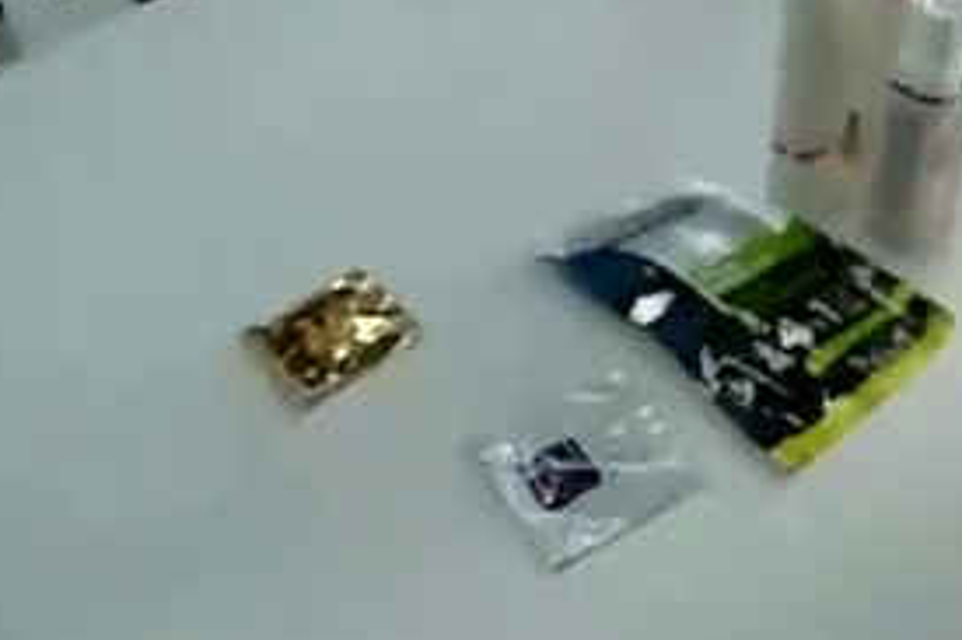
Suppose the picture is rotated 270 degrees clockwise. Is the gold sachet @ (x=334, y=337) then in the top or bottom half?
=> bottom
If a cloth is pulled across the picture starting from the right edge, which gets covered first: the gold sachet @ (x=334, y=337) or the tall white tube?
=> the tall white tube
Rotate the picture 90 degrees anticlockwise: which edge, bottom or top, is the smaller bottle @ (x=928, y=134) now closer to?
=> top
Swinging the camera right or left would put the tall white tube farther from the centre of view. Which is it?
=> left
